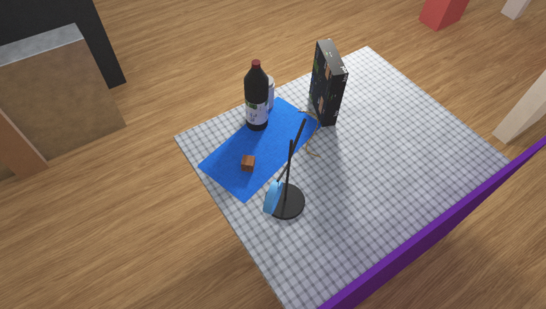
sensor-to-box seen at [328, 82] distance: 1.27 m
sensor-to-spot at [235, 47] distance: 2.71 m
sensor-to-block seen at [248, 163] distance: 1.27 m
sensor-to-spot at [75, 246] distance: 1.80 m
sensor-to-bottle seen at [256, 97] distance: 1.25 m
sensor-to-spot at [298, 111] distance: 1.47 m
